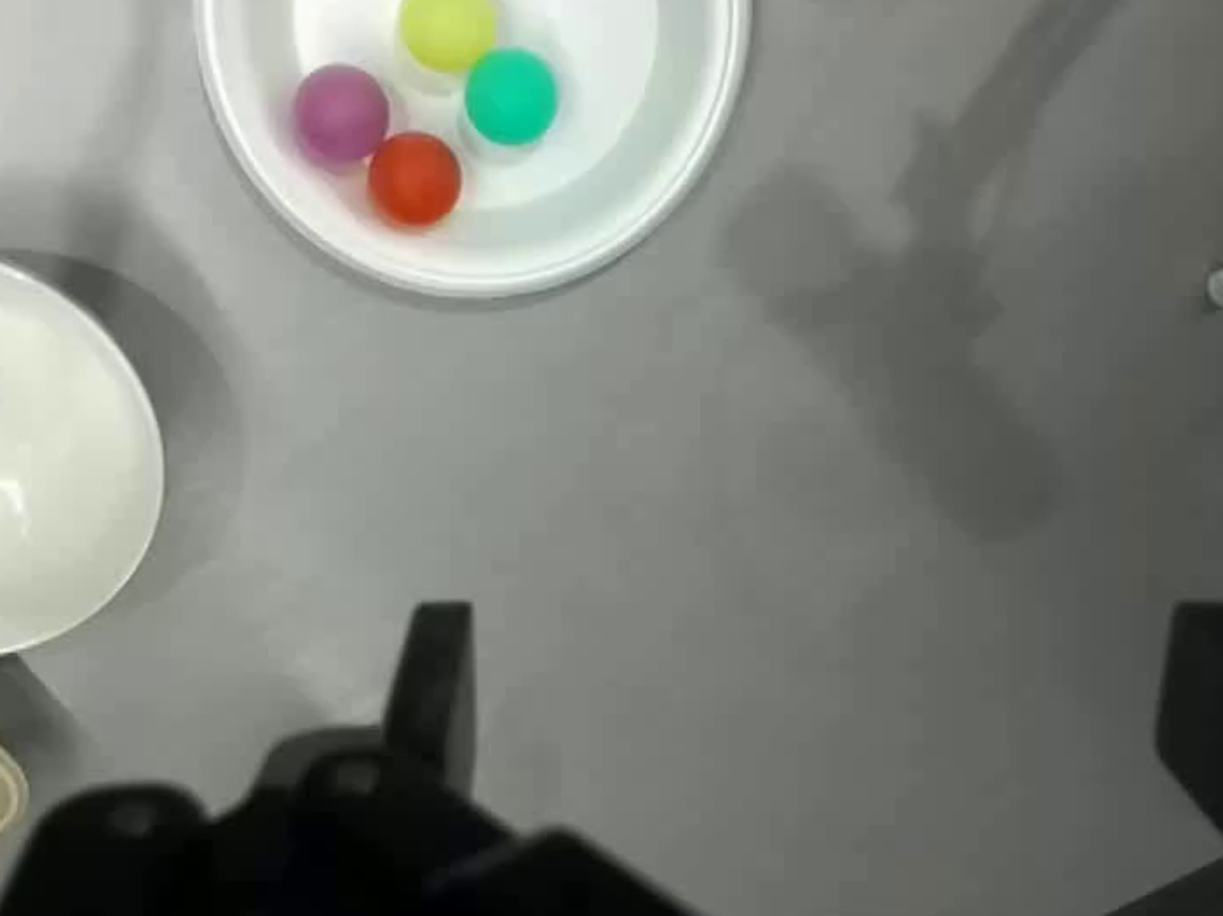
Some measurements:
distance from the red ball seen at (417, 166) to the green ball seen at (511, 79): 52 mm.
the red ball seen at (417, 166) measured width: 38 mm.
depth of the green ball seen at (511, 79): 516 mm.
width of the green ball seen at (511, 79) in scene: 37 mm.
